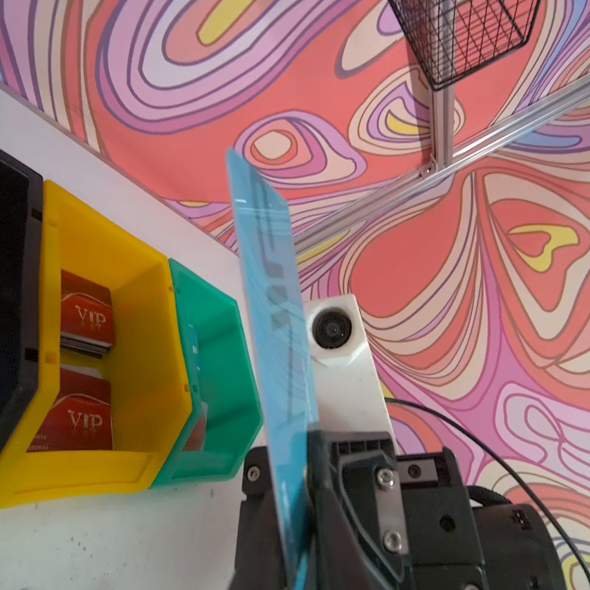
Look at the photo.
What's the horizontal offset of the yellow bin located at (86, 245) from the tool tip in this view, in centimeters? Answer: Left by 16.7 cm.
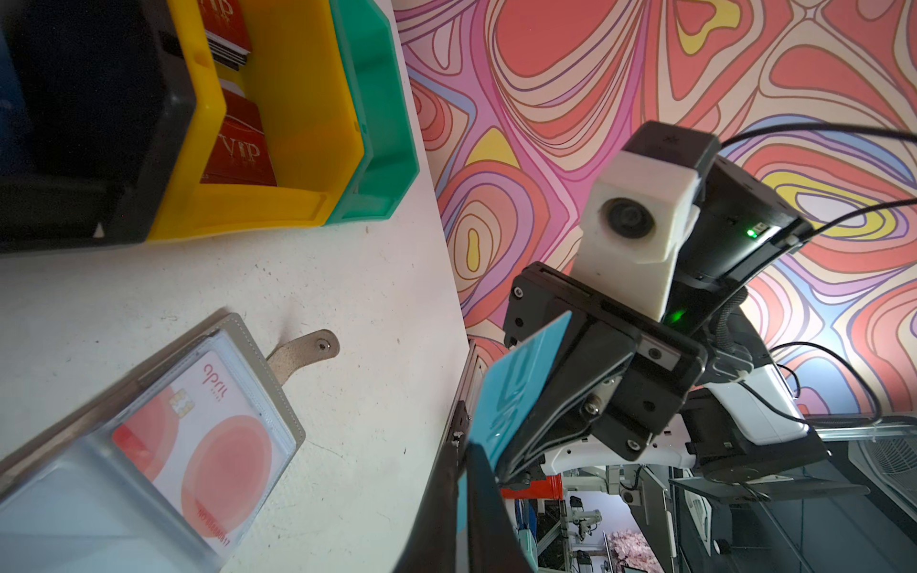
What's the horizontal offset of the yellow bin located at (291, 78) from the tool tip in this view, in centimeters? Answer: Left by 11.5 cm.
